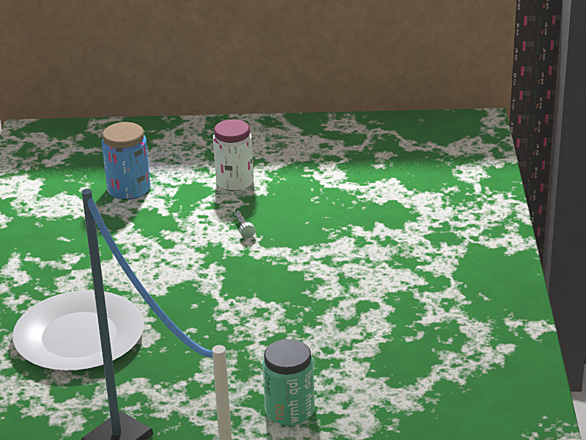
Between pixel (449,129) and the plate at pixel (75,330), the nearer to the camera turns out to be the plate at pixel (75,330).
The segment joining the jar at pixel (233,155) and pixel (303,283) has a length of 1.1 ft.
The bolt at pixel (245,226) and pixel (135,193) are 0.8 ft apart.
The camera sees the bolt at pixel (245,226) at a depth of 9.0 ft.
